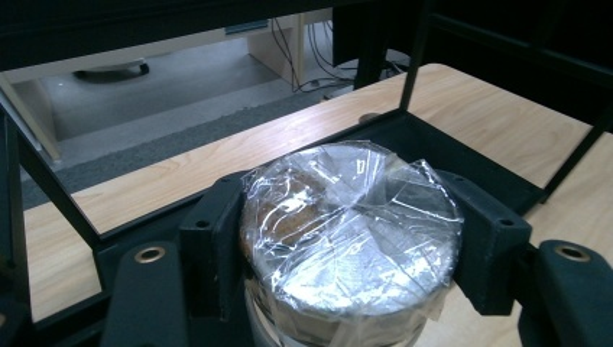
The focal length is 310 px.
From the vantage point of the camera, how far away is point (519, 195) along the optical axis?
319 mm

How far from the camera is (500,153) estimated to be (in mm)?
389

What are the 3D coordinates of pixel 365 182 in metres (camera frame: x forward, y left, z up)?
(0.084, -0.016, -0.002)

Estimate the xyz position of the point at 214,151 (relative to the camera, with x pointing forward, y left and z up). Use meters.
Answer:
(0.378, 0.111, 0.028)

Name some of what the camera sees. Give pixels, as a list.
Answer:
- foil-and-film-capped jar [352, 239]

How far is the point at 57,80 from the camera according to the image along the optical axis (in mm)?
1973

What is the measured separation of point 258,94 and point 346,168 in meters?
1.912

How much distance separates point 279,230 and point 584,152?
0.299 metres

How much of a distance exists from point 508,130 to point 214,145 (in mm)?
394

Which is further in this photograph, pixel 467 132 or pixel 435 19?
pixel 467 132

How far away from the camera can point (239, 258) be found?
8.3 cm

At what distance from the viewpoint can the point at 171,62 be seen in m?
2.214

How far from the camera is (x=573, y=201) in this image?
1.091ft

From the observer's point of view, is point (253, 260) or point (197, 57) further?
point (197, 57)

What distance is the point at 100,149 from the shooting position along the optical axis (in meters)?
1.480

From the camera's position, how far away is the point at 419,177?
0.291ft

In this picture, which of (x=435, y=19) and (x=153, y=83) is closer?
(x=435, y=19)

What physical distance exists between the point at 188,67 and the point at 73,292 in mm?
2187
